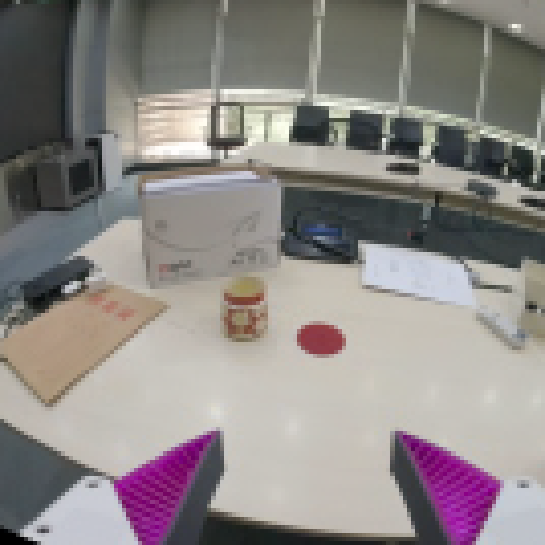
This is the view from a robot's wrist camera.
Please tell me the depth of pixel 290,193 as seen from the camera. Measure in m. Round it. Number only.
3.6
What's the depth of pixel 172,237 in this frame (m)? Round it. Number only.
0.7
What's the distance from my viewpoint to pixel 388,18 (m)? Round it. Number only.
4.1
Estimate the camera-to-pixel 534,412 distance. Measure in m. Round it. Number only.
0.5
